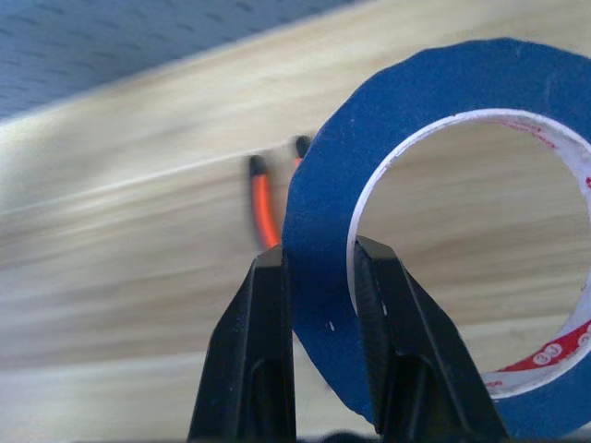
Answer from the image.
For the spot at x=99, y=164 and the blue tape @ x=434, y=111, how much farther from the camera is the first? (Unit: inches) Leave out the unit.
8.5
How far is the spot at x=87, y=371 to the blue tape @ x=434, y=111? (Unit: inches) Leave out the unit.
11.5
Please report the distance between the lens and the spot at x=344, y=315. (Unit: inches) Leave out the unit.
3.9
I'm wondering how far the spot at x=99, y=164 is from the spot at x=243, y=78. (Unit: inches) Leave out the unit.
5.7
